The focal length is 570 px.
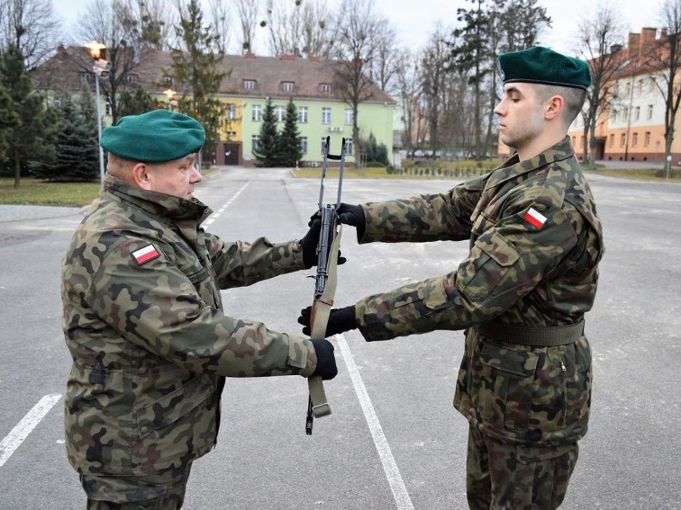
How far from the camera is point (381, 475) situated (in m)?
3.30

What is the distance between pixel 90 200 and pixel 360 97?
47941mm

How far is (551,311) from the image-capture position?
2058 millimetres

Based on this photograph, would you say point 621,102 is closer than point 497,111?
No

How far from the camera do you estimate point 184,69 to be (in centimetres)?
3783

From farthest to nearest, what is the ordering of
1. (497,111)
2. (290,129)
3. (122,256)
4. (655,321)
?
(290,129)
(655,321)
(497,111)
(122,256)

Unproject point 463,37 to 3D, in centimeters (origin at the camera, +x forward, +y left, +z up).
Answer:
(5404, -1184, 2097)

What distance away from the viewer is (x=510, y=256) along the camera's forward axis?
1.89m

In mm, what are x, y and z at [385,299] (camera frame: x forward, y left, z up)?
(2033, -165, -159)

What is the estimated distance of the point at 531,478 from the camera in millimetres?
2145

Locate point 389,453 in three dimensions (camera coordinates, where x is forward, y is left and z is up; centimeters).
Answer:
(353, -31, -125)

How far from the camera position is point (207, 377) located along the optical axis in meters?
2.16

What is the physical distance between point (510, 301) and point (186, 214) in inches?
47.9

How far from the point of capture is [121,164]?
2.03 m

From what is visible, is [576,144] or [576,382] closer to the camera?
[576,382]

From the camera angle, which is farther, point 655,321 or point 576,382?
point 655,321

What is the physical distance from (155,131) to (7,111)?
21.3 meters

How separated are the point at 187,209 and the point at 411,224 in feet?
3.63

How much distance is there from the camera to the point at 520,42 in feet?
159

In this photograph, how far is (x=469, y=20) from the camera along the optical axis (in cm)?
5306

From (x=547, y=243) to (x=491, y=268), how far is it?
21 centimetres

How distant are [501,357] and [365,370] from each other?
2880 mm

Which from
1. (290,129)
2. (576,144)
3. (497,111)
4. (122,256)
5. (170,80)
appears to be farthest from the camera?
(576,144)
